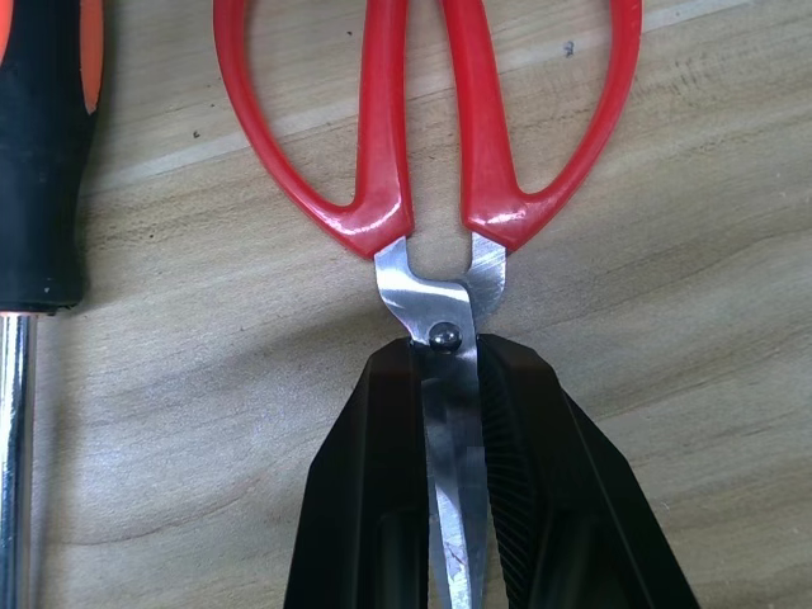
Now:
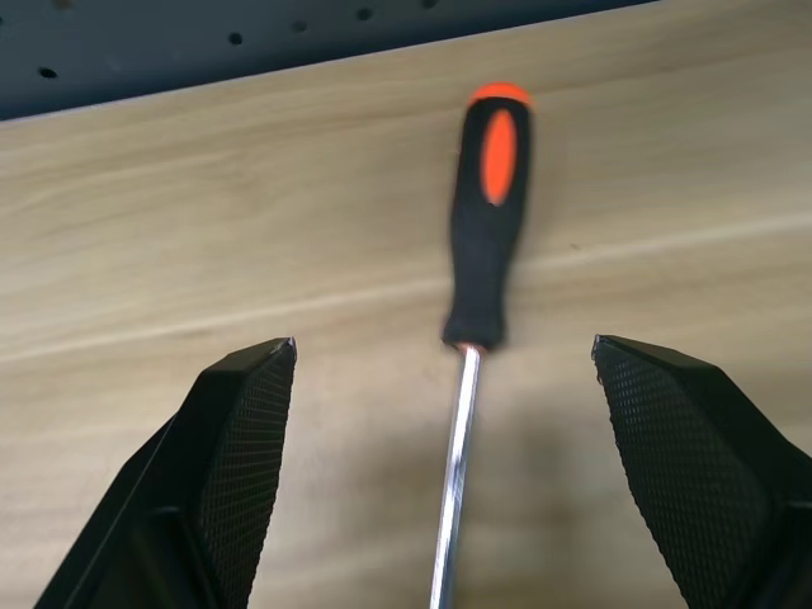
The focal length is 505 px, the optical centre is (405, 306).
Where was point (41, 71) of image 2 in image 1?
out of view
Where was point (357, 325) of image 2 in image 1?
out of view
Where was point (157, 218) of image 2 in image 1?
out of view
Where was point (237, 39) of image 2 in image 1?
out of view
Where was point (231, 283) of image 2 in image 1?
out of view
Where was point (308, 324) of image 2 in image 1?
out of view
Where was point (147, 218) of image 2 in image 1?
out of view
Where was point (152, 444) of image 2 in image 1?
on the gripper
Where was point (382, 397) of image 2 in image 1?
out of view
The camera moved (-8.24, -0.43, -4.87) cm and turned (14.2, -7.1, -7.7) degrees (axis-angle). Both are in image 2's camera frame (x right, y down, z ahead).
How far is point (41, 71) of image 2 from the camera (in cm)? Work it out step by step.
In image 1: out of view, so can't triangulate
Estimated depth ≈ 20.4 cm
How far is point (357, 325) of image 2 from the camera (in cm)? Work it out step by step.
In image 1: out of view, so can't triangulate
Estimated depth ≈ 16.7 cm
